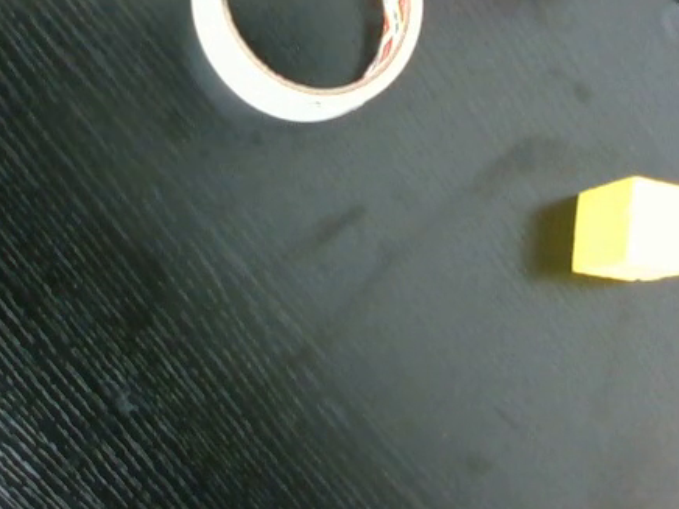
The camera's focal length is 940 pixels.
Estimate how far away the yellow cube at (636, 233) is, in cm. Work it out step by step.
True span ≈ 4.8 cm
Edge pixels: (632, 280), (641, 176)
Span in pixels = √((641 - 632)² + (280 - 176)²) = 104 px
Depth = focal length · true span / span in pixels = 940 · 4.8 / 104 = 43.4 cm
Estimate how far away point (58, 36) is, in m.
0.366
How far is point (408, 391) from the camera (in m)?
0.411
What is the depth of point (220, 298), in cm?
38.4
